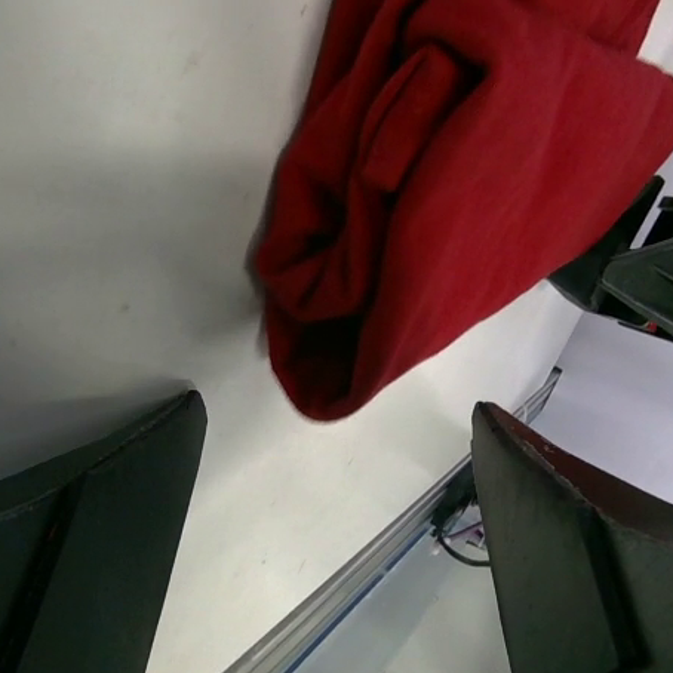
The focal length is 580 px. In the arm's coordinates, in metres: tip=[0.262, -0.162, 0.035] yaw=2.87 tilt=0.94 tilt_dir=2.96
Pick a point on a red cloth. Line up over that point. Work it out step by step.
Red cloth: at (483, 126)
Spot straight below the gripper: (300, 389)
Error right in the picture ≈ 0.033 m
Error up in the picture ≈ 0.067 m
Picture right, in the arm's axes = (cos(yaw), sin(yaw)) = (cos(2.87), sin(2.87)) = (-0.963, 0.268)
Picture up, in the arm's axes = (-sin(yaw), cos(yaw)) = (-0.268, -0.963)
Move = error right × picture right + error up × picture up = 0.033 × (-0.963, 0.268) + 0.067 × (-0.268, -0.963) = (-0.050, -0.056) m
Goal = tip + move = (0.262, -0.162) + (-0.050, -0.056) = (0.212, -0.218) m
Distance to move = √((-0.050)² + (-0.056)²) = 0.075 m
Lined up to begin with (within 0.02 m)? 0.075 ≥ 0.02, so no
